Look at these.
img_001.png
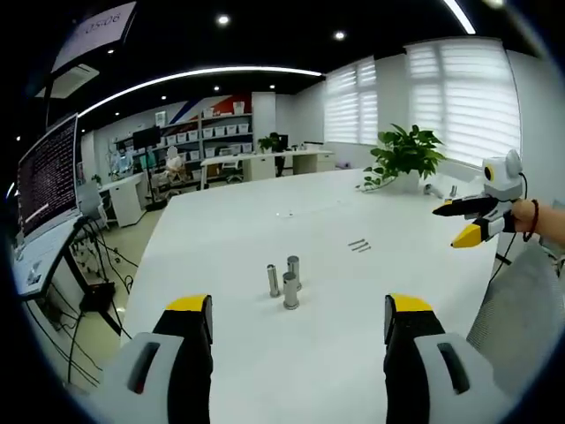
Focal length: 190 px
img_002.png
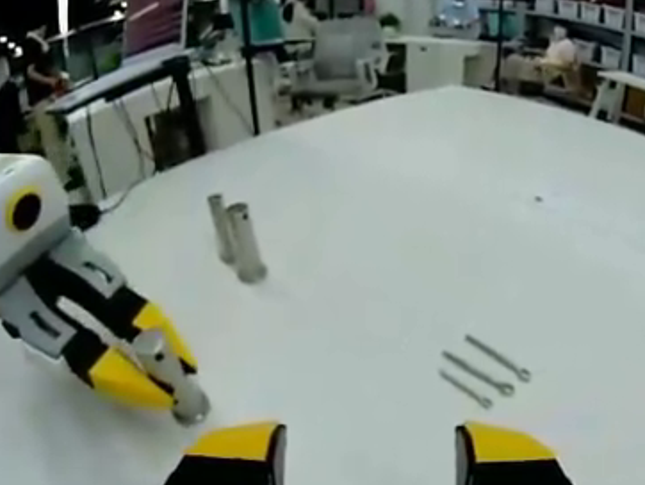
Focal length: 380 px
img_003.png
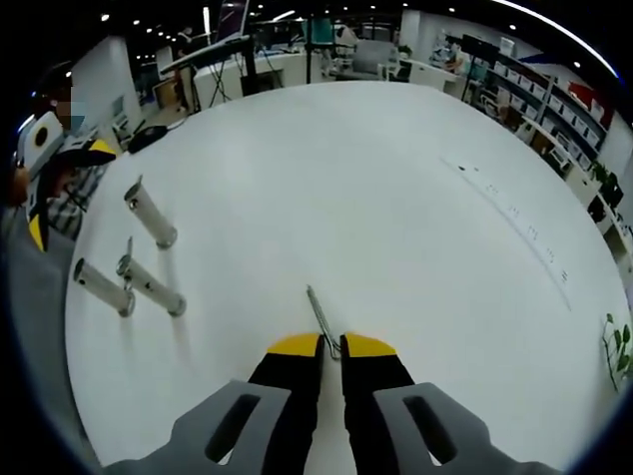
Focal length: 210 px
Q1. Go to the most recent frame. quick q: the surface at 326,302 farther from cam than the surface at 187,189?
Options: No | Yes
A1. No

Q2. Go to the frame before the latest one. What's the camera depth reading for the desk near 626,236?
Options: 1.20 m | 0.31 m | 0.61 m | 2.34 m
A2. 0.31 m

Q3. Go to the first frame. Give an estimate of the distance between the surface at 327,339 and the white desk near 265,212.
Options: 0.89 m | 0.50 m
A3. 0.50 m

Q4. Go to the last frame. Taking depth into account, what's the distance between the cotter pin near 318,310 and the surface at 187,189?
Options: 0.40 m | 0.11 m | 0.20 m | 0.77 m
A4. 0.20 m

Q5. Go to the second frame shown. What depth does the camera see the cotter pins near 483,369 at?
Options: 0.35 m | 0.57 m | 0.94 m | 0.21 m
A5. 0.21 m

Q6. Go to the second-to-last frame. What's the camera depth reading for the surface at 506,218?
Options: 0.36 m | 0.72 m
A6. 0.36 m

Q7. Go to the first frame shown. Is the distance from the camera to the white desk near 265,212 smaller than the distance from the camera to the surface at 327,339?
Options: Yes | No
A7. No

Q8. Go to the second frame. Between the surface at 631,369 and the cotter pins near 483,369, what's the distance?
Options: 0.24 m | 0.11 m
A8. 0.11 m

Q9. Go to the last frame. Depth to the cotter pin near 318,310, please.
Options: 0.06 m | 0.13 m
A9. 0.13 m

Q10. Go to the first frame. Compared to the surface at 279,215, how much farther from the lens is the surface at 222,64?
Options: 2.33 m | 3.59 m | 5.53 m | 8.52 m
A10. 2.33 m

